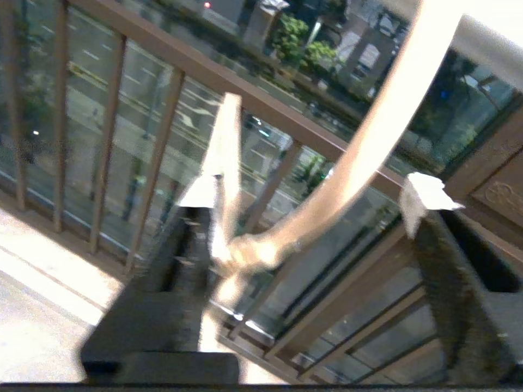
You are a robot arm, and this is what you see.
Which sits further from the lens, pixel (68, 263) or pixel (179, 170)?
Pixel (68, 263)
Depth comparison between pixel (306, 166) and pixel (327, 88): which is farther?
Pixel (306, 166)
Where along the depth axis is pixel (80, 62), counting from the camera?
761 mm
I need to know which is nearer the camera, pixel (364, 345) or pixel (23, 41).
Pixel (23, 41)
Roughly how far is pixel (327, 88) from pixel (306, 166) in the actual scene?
156 mm
